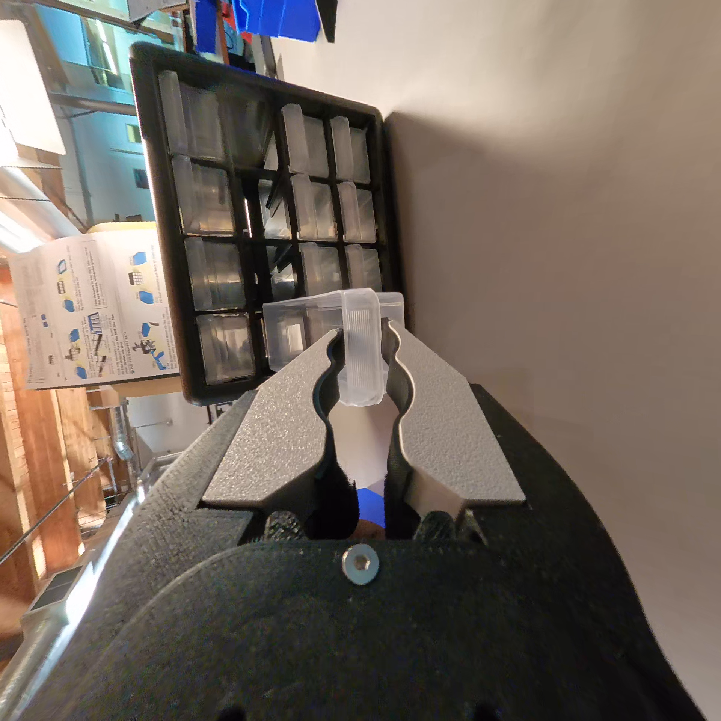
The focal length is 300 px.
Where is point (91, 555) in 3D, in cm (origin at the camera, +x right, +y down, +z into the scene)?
(-340.6, 247.1, 382.4)

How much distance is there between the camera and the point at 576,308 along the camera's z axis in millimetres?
178

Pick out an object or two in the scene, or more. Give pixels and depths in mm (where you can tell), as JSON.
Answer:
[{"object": "cabinet", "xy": [163, 242], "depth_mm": 224}, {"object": "clear plastic drawer", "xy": [312, 331]}]

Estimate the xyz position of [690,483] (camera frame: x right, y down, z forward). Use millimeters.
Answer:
(158, 59, 145)

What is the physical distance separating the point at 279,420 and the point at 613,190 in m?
0.197

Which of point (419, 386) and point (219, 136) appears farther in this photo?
point (219, 136)

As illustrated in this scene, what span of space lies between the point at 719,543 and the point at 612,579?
0.519 feet

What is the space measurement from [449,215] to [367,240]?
0.293 feet

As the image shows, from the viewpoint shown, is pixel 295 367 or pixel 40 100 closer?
pixel 295 367

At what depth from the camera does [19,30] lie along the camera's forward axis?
0.488m

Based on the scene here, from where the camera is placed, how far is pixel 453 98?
0.232m

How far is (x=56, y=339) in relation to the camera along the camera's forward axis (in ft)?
1.980

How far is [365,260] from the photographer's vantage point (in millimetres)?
312

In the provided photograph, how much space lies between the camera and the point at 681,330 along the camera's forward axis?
14.0 centimetres

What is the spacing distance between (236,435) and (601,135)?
0.221 m

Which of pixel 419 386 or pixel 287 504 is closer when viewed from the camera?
pixel 287 504

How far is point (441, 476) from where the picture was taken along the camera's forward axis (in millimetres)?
68

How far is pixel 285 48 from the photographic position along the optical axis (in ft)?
1.686
